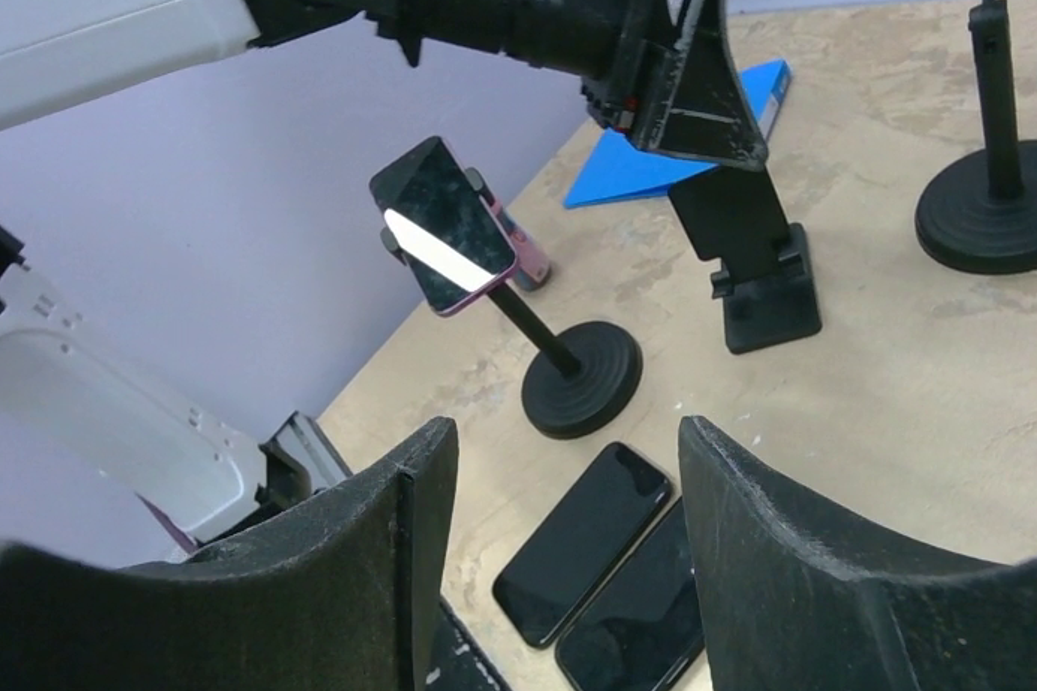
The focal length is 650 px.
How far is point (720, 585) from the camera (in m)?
0.107
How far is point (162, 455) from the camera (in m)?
0.399
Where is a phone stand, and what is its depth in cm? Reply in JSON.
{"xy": [1013, 210], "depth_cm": 41.6}
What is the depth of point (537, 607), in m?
0.442
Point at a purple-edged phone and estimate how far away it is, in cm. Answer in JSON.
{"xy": [454, 250], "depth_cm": 44.9}
